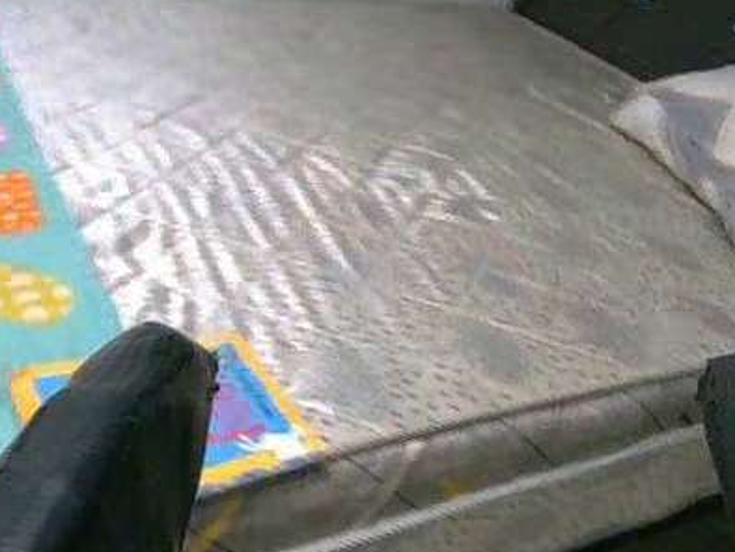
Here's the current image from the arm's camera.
Q: Is it the point at (554, 157) or the point at (152, 239) that's closer to the camera?
(A) the point at (152, 239) (B) the point at (554, 157)
A: A
Q: If I'm looking through this camera, how far away is the point at (624, 112)?
(A) 37.8 cm (B) 124.9 cm (C) 68.7 cm
A: B
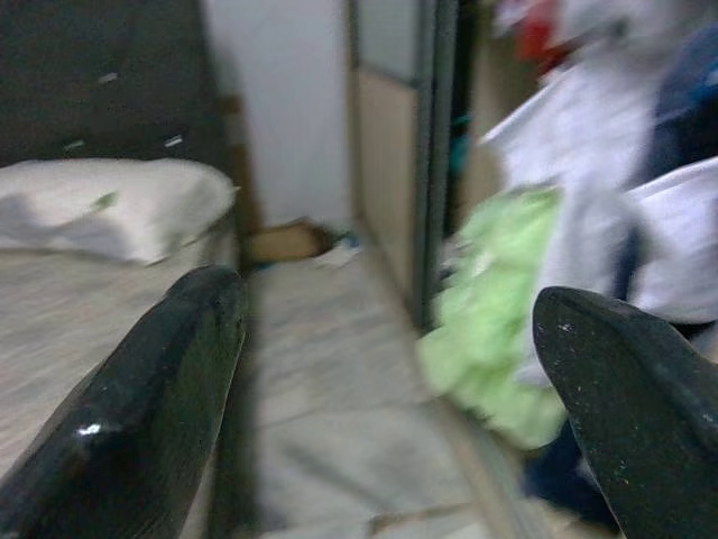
Q: Is it the point at (9, 257) or the point at (134, 352) that's closer to the camera?
(A) the point at (9, 257) (B) the point at (134, 352)
A: B
Q: If I'm looking through this camera, how far away is the point at (586, 312)?
(A) 5.9 cm (B) 8.4 cm
A: B
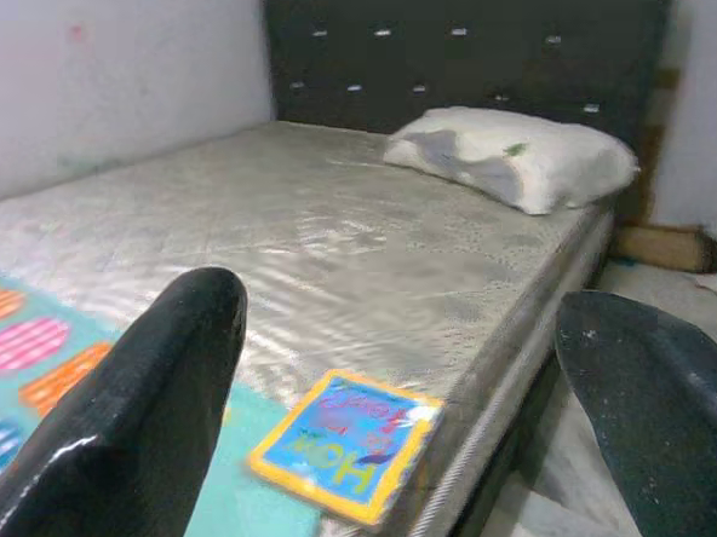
Q: Is it the point at (294, 242) or the point at (326, 342) that's closer to the camera?
(A) the point at (294, 242) (B) the point at (326, 342)
A: B
Q: If I'm looking through this camera, how far away is the point at (396, 261)?
(A) 90.4 cm (B) 46.2 cm
A: A
